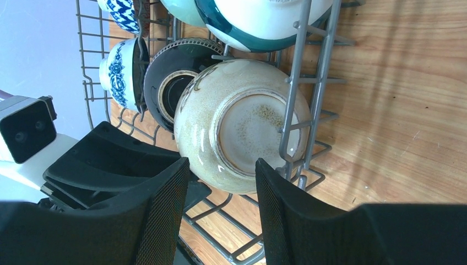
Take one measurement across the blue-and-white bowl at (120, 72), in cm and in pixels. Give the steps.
Physical size: about 9.2 cm
Edges: (121, 105), (124, 40)
Size in the image = sqrt((124 - 121)^2 + (105 - 40)^2) = 65 px
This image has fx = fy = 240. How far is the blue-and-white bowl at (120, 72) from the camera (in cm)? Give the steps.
Depth = focal length * physical size / size in the image = 240 * 9.2 / 65 = 34.0 cm
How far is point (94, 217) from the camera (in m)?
0.05
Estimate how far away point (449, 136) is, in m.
0.15
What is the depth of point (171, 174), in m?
0.11
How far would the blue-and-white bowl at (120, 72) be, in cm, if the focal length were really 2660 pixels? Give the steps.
Depth = focal length * physical size / size in the image = 2660 * 9.2 / 65 = 376.5 cm
